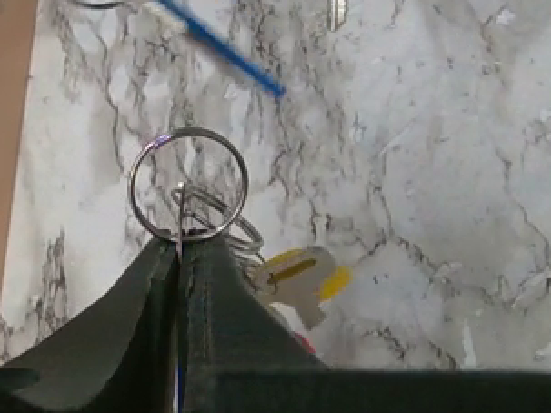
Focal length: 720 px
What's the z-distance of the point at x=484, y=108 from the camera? 10.9 inches
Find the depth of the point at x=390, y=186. 11.3 inches
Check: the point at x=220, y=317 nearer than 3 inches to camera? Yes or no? no
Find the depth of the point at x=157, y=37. 14.3 inches
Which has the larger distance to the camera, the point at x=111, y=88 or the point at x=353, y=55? the point at x=111, y=88
